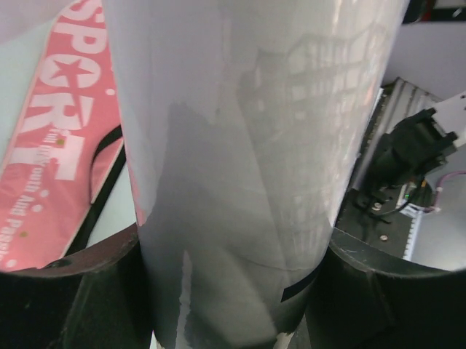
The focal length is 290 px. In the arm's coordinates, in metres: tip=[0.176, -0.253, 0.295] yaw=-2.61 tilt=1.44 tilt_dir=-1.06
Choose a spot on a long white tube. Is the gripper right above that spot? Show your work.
Long white tube: at (246, 96)
Going straight down, the gripper lands at: (203, 297)
Gap right in the picture ~ -0.011 m (as if seen from straight overhead; perspective puts the point's pixel right of the landing spot)
Gap up in the picture ~ -0.024 m (as if seen from straight overhead; perspective puts the point's pixel above the landing spot)
Picture right, in the arm's axes = (cos(yaw), sin(yaw)) = (cos(-2.61), sin(-2.61)) = (-0.862, -0.507)
Picture up, in the arm's axes = (-sin(yaw), cos(yaw)) = (0.507, -0.862)
Move = gap right * picture right + gap up * picture up = -0.011 * (-0.862, -0.507) + (-0.024) * (0.507, -0.862) = (-0.003, 0.026) m
Target = tip + move = (0.176, -0.253) + (-0.003, 0.026) = (0.173, -0.227) m
Distance to move = sqrt((-0.003)**2 + 0.026**2) = 0.026 m
Lined up (within 0.02 m)? 0.026 >= 0.02, so no
